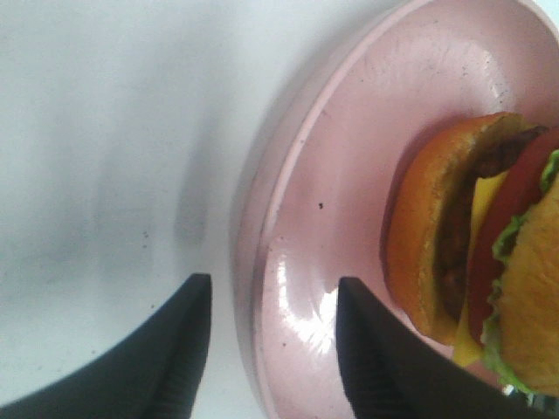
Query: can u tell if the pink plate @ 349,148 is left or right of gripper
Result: Right
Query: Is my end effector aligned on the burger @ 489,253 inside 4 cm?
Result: Nope
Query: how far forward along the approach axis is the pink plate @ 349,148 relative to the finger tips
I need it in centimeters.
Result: 5.4 cm
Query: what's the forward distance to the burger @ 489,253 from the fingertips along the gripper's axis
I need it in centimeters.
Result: 2.6 cm
